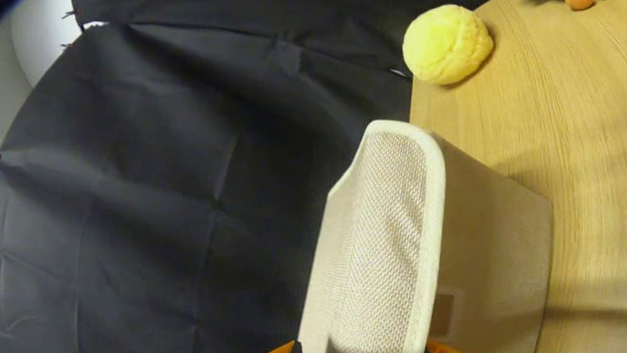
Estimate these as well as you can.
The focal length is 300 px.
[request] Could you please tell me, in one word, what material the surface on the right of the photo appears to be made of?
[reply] Wood
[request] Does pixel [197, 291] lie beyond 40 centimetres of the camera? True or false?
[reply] true
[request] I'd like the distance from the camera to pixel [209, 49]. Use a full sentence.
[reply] Seen from the camera, pixel [209, 49] lies at a depth of 88.2 centimetres.
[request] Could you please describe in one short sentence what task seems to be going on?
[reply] The gripper seems to be handling or reaching for a beige fabric container, though the exact task isn't clear.
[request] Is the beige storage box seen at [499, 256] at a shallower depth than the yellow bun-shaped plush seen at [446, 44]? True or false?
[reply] true
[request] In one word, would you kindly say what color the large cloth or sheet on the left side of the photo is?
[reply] Black
